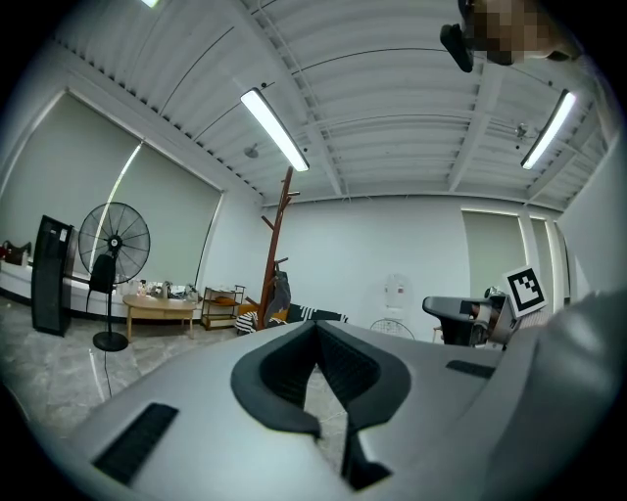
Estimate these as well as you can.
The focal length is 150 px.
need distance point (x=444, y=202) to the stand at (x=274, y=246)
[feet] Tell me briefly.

I'd say 9.3 feet.

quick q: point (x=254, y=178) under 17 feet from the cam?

yep

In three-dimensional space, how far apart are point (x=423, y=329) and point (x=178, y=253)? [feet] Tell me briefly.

It's about 12.8 feet.

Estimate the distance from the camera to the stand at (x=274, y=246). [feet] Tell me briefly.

Roughly 2.3 feet.

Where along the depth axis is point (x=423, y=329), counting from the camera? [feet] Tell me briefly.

That's 5.4 feet.

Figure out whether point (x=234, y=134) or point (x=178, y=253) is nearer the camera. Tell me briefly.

Point (x=234, y=134) is the nearer one.

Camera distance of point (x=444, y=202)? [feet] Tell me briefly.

The depth is 6.4 feet.

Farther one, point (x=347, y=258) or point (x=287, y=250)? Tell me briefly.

I think point (x=287, y=250).

